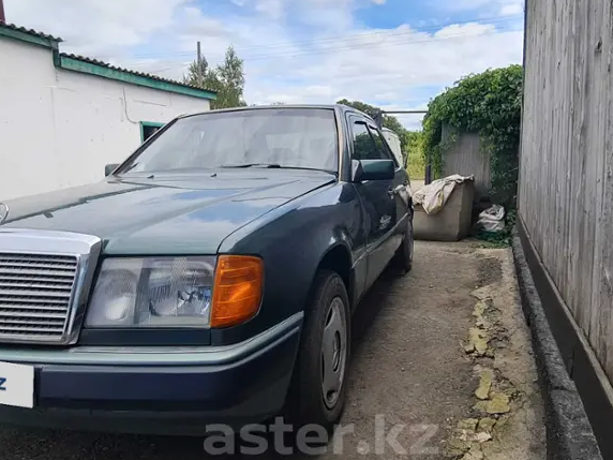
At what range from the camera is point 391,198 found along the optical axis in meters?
4.14

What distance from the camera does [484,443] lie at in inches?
90.3

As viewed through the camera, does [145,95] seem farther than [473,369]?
Yes

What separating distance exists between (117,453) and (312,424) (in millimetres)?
880

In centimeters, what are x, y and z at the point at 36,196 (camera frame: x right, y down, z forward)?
(-136, -17, 264)

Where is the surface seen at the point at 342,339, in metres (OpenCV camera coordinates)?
(0.18, 0.55, 2.58)

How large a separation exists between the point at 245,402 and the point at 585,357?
1.40 m

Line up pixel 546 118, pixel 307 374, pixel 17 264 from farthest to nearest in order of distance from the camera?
pixel 546 118, pixel 307 374, pixel 17 264

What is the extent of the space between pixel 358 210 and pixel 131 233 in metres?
1.54

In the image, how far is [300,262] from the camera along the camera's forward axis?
2026 millimetres

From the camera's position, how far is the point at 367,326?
12.8 ft

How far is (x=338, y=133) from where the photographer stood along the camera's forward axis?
10.7 ft

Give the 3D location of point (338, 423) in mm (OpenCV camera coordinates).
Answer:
(155, 936, 2481)

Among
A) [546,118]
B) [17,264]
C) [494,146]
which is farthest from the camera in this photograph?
[494,146]

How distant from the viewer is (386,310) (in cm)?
430

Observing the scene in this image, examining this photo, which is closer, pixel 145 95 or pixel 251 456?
pixel 251 456

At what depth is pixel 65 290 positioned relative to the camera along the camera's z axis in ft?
5.50

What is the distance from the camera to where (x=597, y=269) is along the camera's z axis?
2.02 metres

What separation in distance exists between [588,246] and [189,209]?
1709mm

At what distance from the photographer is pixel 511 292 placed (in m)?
4.73

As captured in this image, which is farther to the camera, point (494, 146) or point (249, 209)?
point (494, 146)

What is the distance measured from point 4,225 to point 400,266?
415 cm

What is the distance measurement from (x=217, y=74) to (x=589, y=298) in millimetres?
35365
